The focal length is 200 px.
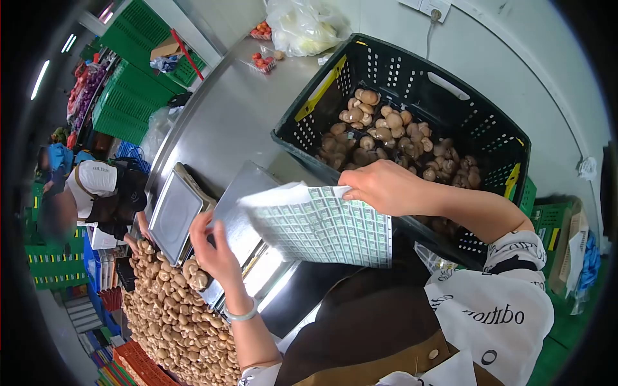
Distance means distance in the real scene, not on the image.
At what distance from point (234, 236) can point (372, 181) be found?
414 millimetres

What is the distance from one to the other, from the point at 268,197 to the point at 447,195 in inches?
10.46

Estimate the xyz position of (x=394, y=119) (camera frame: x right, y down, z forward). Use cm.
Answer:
(25.2, -22.9, 56.0)

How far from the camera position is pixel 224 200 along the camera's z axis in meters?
0.51

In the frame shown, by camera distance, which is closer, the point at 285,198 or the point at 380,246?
the point at 285,198

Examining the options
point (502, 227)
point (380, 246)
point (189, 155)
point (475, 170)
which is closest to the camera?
point (502, 227)

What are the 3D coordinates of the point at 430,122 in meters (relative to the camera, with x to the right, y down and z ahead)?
(0.376, -0.227, 0.535)

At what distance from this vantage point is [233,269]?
0.28 m

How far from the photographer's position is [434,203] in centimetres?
22.7

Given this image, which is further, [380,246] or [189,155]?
[189,155]

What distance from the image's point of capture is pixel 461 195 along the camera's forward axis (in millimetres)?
217

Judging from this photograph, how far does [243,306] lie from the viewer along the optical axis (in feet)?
0.94

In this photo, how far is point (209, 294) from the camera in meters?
0.50

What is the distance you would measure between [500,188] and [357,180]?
0.45 metres

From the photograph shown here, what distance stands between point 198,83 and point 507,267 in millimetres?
1589

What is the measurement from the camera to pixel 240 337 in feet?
0.93

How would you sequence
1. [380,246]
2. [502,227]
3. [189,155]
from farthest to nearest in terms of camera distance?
[189,155], [380,246], [502,227]

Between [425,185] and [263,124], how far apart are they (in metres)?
0.63

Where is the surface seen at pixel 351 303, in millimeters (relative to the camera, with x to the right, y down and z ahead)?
(70, 212, 332)

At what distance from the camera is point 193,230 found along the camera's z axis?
0.835ft

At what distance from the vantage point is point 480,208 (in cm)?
21.0

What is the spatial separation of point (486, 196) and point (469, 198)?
0.03m
